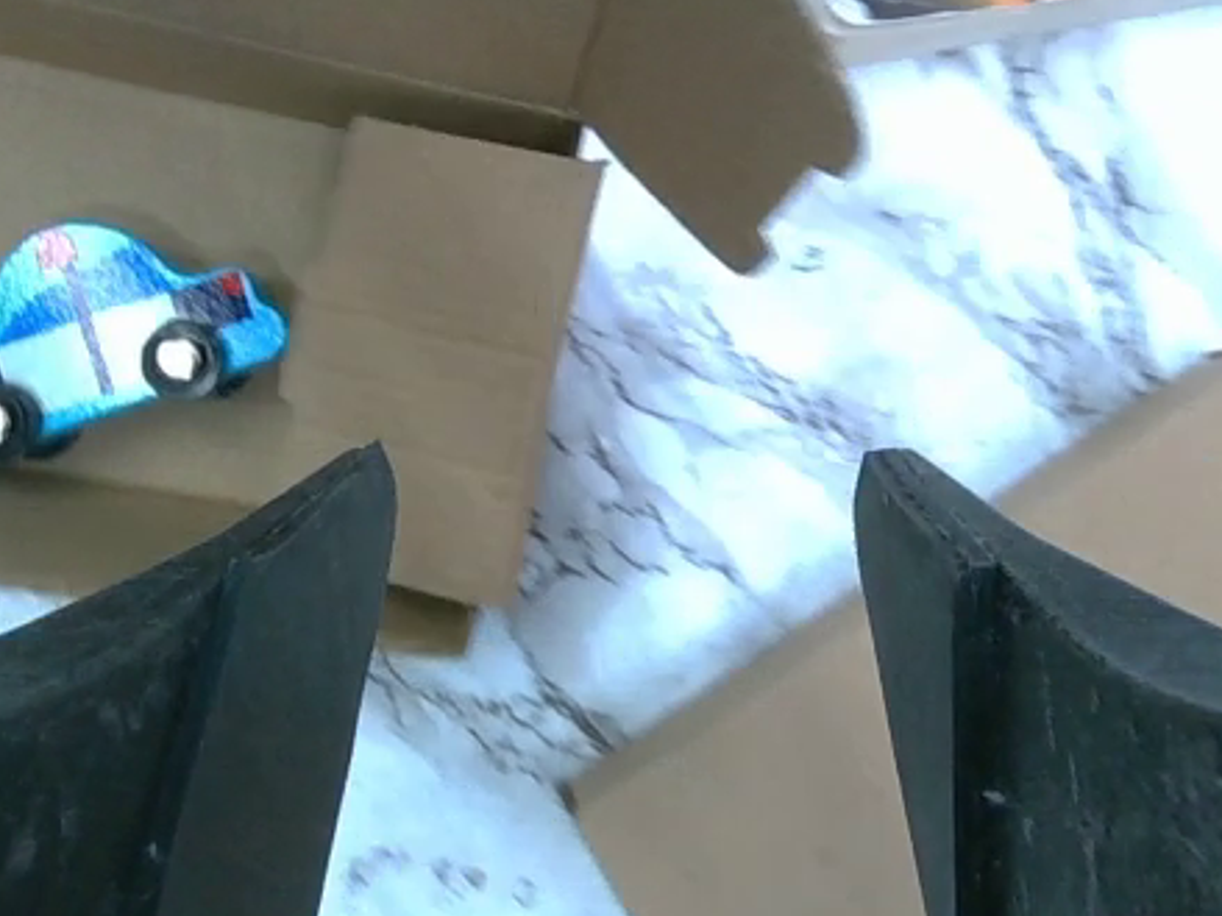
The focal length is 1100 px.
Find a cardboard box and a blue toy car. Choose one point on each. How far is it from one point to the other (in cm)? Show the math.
Cardboard box: pixel (744, 831), depth ≈ 22.8 cm
Blue toy car: pixel (96, 329), depth ≈ 22.4 cm
Gap across the image ≈ 17.0 cm
Depth gap = 22.8 - 22.4 = 0.4 cm
Total distance = sqrt(gap across the image^2 + depth gap^2) = sqrt(17.0^2 + 0.4^2) = 17.0 cm
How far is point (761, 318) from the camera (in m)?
0.279
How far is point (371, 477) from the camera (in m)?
0.137
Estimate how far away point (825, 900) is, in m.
0.229
